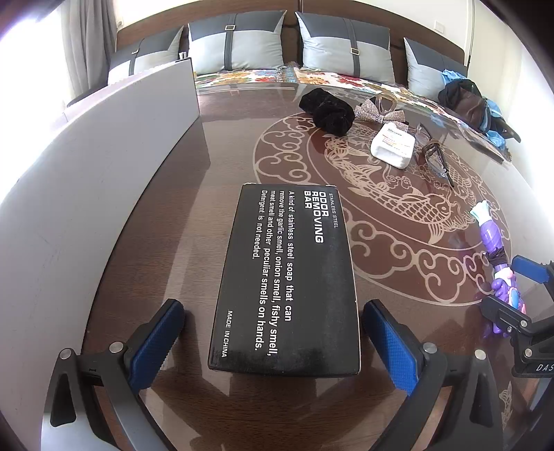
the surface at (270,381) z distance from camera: 91 millimetres.
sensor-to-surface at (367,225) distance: 148 millimetres.
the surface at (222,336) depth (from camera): 72 millimetres.
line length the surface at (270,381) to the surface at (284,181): 148 millimetres.
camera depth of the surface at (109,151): 115 millimetres.
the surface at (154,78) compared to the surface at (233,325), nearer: The surface at (233,325).
